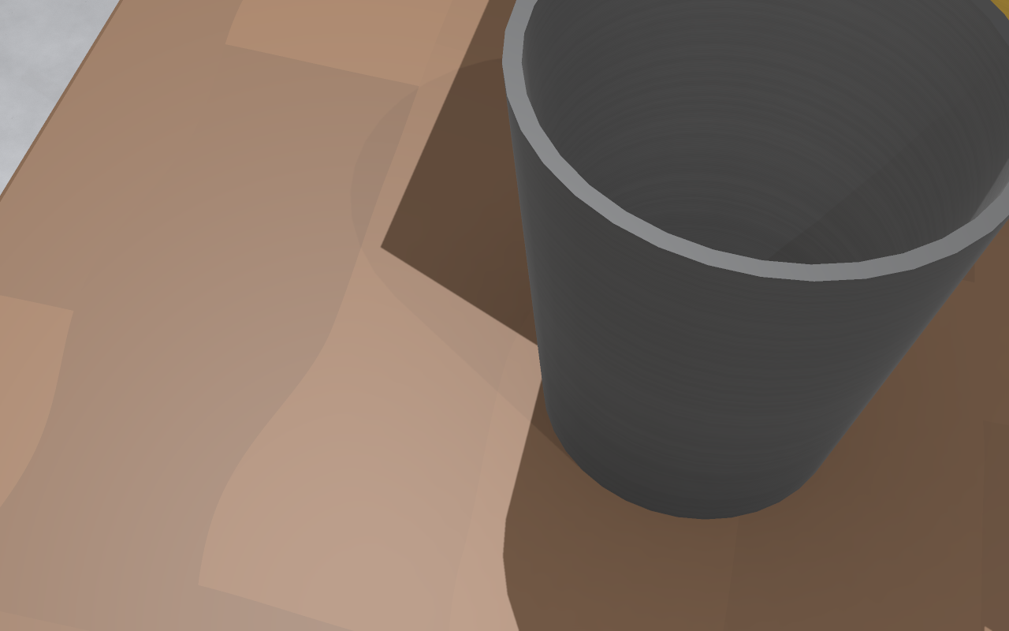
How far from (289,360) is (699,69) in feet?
0.321

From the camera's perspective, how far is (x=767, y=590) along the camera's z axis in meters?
0.270

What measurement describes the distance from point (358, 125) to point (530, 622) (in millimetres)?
127

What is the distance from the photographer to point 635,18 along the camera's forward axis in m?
0.262

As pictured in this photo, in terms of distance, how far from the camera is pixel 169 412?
0.287 m

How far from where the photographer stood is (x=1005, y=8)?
328 mm

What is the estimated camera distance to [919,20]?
0.826ft

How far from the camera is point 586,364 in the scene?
0.248 metres

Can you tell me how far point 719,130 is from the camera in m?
0.284

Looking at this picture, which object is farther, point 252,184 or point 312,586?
point 252,184

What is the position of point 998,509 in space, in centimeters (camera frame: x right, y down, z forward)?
(9.4, 3.7, 28.4)

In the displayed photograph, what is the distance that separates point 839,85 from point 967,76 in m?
0.028

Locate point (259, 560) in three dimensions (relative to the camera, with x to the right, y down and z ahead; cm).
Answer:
(-4.4, 4.4, 26.9)

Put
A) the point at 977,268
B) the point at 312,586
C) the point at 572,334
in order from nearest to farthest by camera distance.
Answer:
the point at 572,334 → the point at 312,586 → the point at 977,268

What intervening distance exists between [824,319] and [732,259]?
0.73 inches

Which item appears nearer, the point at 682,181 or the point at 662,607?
the point at 662,607

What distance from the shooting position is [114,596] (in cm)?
26.3

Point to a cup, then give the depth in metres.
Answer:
(754,174), 0.290 metres
